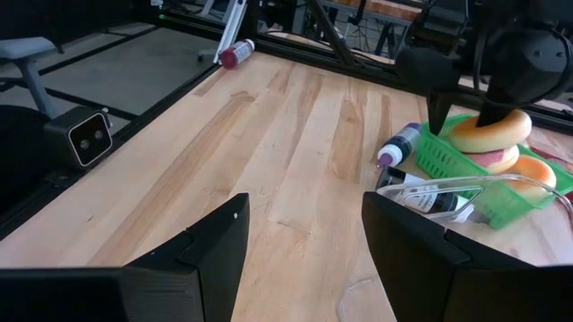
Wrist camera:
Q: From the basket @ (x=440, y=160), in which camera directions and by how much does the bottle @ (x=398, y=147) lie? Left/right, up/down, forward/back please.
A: left 4.8 centimeters, up 1.7 centimeters and forward 1.3 centimeters
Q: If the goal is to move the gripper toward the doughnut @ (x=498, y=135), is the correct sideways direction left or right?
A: right
